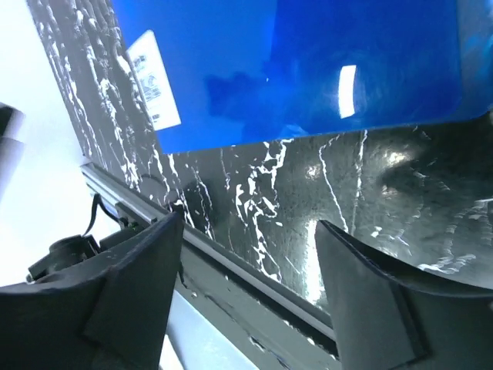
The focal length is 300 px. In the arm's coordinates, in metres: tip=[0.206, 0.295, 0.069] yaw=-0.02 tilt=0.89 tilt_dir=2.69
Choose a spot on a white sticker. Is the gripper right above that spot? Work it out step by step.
White sticker: pixel (144, 54)
Where the gripper would land: (321, 184)
Error right in the image ≈ -0.164 m
Error up in the image ≈ 0.063 m
Image right, in the arm's axes = (cos(yaw), sin(yaw)) = (cos(-0.02), sin(-0.02)) = (1.000, -0.020)
Image up, in the arm's axes = (-sin(yaw), cos(yaw)) = (0.020, 1.000)
Move = error right · image right + error up · image up = -0.164 · (1.000, -0.020) + 0.063 · (0.020, 1.000) = (-0.163, 0.066) m
Goal = tip + move = (0.206, 0.295) + (-0.163, 0.066) = (0.043, 0.361) m
Distance to move = √((-0.163)² + 0.066²) = 0.176 m
Lined up (within 0.02 m)? 0.176 ≥ 0.02, so no
